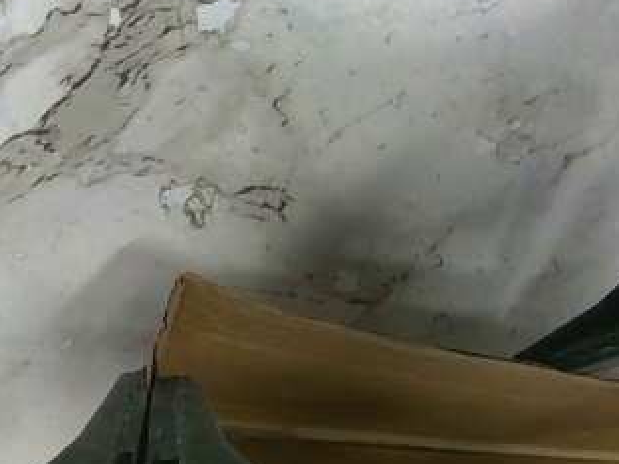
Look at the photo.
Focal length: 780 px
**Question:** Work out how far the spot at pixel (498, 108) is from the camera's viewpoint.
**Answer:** 7.3 inches

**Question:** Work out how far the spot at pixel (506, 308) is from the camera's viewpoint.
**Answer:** 8.0 inches

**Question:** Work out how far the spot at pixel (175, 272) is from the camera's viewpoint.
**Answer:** 6.8 inches

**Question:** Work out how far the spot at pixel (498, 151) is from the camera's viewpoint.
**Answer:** 7.5 inches

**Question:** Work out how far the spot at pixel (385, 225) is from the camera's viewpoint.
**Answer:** 7.3 inches

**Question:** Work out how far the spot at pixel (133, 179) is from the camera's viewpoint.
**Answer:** 6.4 inches

